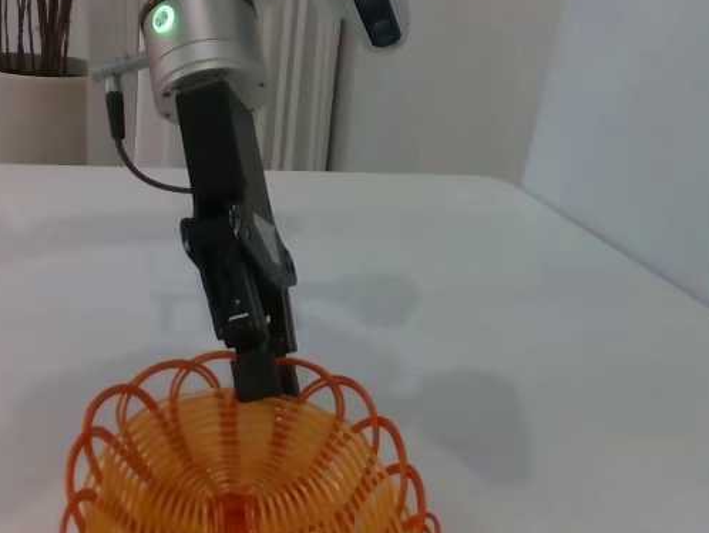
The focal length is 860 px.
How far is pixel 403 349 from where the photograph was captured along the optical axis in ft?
1.657

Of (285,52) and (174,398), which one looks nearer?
(174,398)

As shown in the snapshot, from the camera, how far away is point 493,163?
113.1 centimetres

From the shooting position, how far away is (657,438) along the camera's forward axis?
1.466ft

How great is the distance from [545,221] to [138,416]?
1.656 feet

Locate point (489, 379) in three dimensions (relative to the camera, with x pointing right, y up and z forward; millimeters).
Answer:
(75, -63, 484)

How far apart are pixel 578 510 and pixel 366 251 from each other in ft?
1.006

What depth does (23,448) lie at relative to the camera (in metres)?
0.376

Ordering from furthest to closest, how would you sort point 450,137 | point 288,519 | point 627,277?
point 450,137 > point 627,277 > point 288,519

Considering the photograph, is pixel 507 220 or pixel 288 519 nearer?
pixel 288 519

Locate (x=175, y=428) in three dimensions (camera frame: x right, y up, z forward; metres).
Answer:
(-0.075, -0.068, 0.363)

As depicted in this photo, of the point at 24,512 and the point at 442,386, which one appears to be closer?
the point at 24,512

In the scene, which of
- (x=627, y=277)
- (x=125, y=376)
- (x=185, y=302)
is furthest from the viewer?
(x=627, y=277)

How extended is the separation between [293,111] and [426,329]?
1290 millimetres

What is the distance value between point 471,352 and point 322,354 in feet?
0.298

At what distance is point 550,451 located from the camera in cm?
42.3

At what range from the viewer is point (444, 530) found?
357 mm

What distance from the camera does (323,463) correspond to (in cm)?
35.4

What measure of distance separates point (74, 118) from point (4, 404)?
1.929 m

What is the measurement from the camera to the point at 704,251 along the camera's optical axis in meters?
0.640

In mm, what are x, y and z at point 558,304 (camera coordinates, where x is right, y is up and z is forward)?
(141, -26, 599)

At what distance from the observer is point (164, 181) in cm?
75.1

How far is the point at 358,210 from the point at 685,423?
1.155 ft
